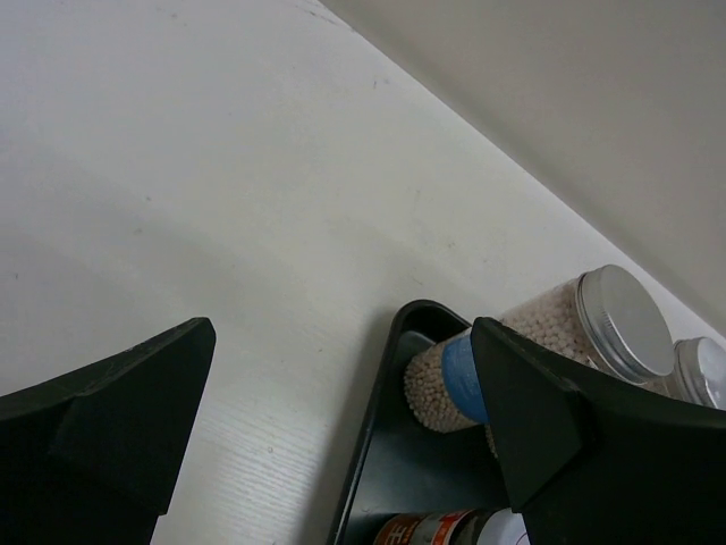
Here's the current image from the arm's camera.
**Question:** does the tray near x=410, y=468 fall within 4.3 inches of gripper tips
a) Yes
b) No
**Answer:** b

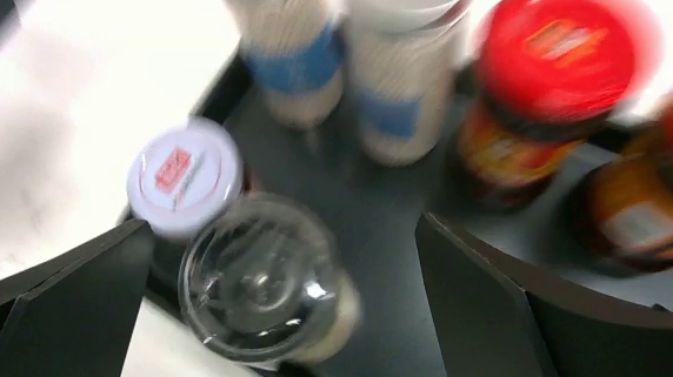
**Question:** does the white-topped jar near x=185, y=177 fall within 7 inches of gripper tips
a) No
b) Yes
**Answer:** b

